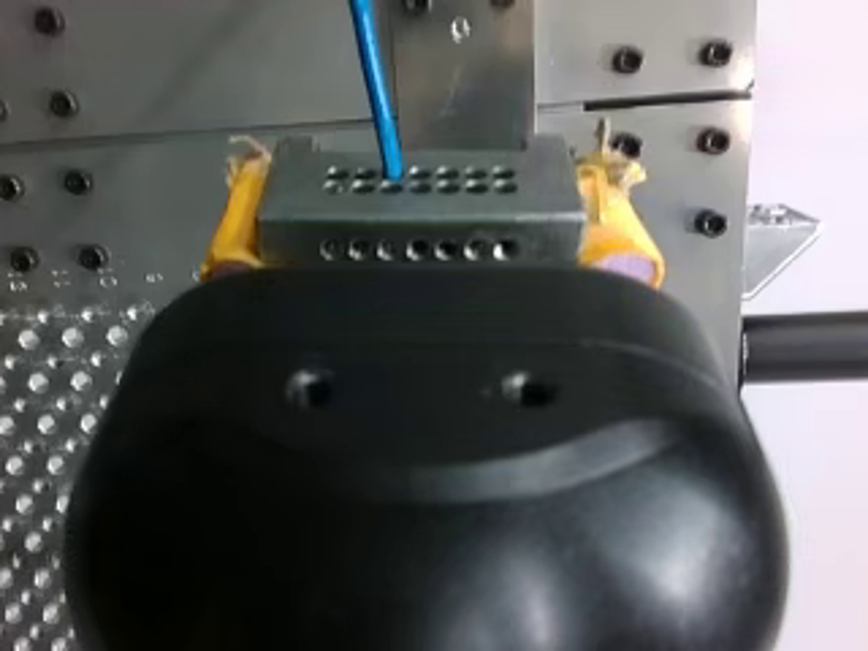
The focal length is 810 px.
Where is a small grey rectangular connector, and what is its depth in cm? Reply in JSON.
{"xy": [481, 207], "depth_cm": 12.0}
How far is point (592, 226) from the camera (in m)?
0.126
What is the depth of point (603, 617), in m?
0.068
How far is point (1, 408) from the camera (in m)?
0.366
